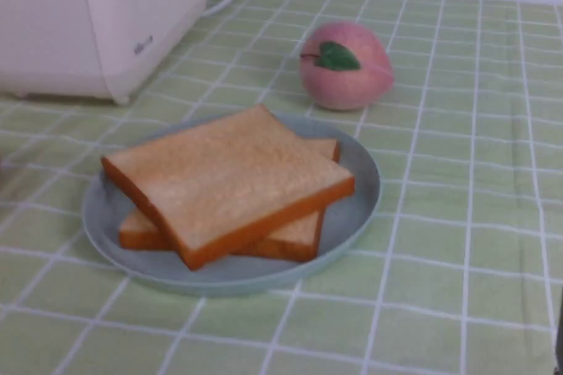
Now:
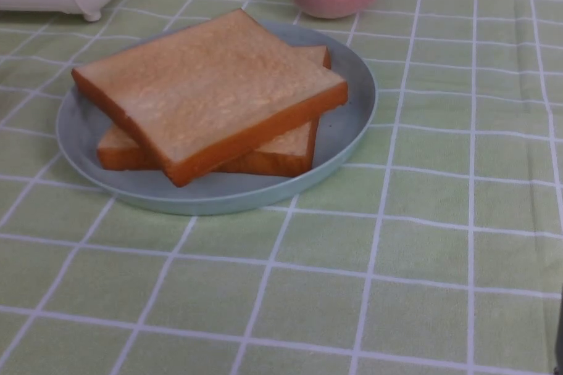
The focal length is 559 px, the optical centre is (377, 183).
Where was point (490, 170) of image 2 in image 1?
[484, 262]
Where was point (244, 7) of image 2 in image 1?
[263, 97]
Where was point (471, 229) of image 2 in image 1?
[465, 319]
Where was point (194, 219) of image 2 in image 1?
[203, 300]
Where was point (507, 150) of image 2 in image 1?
[500, 243]
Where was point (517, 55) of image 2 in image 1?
[512, 151]
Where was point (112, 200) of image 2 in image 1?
[128, 279]
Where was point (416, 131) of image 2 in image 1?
[415, 221]
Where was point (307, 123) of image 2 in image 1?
[315, 212]
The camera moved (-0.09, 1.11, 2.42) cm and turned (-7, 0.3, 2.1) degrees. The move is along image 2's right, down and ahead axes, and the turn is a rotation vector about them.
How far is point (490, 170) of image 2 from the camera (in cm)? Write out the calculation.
Same point in image 1: (484, 262)
Lens distortion: small
With the camera's turn undone = (484, 262) rotated by (7, -0.3, -2.1) degrees = (482, 189)
Disparity in y = 189 - 170 = 19 px
Pixels from centre = 189 - 183 = 6 px
Depth = (focal length · move down - pixels from centre · move ahead) / disparity = (559 · 1.11 - 6 · 2.42) / 19 = (620.49 - 14.52) / 19 = 605.97 / 19 = 31.9 cm
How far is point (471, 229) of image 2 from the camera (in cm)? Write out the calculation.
Same point in image 1: (465, 319)
Lens distortion: small
With the camera's turn undone = (465, 319) rotated by (7, -0.3, -2.1) degrees = (464, 245)
Disparity in y = 245 - 229 = 16 px
Pixels from centre = 245 - 183 = 62 px
Depth = (focal length · move down - pixels from centre · move ahead) / disparity = (559 · 1.11 - 62 · 2.42) / 16 = (620.49 - 150.04) / 16 = 470.45 / 16 = 29.4 cm
